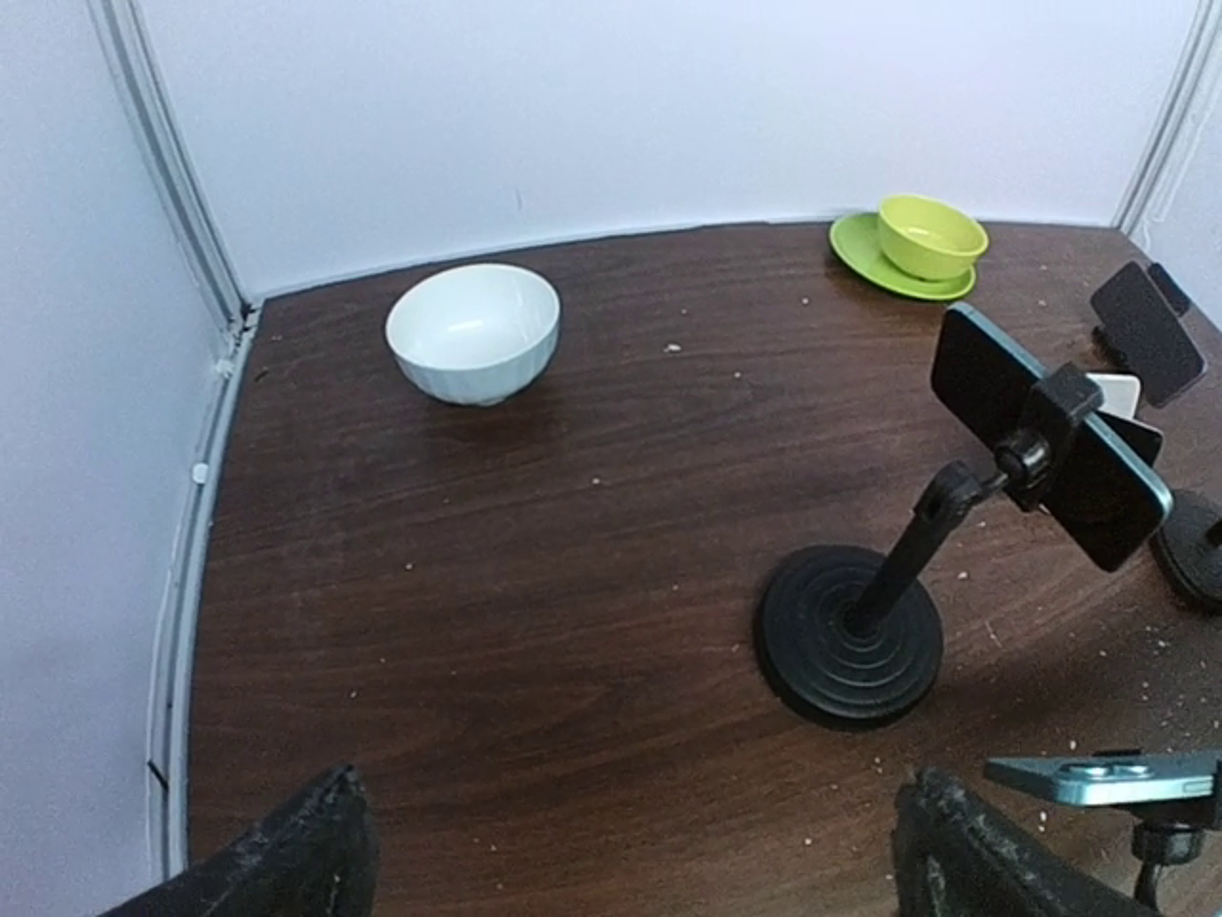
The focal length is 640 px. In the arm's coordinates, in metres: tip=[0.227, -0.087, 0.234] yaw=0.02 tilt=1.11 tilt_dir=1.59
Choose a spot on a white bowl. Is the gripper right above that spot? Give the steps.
White bowl: pixel (472, 333)
Spot straight below the gripper: (628, 882)
Error right in the image ≈ -0.120 m
Error up in the image ≈ 0.351 m
Image right, in the arm's axes = (cos(yaw), sin(yaw)) = (cos(0.02), sin(0.02)) = (1.000, 0.020)
Image up, in the arm's axes = (-sin(yaw), cos(yaw)) = (-0.020, 1.000)
Move = error right × image right + error up × image up = -0.120 × (1.000, 0.020) + 0.351 × (-0.020, 1.000) = (-0.127, 0.349) m
New position = tip + move = (0.227, -0.087) + (-0.127, 0.349) = (0.100, 0.262) m
Distance to move = √((-0.127)² + 0.349²) = 0.371 m
Lined up (within 0.02 m)? 0.371 ≥ 0.02, so no
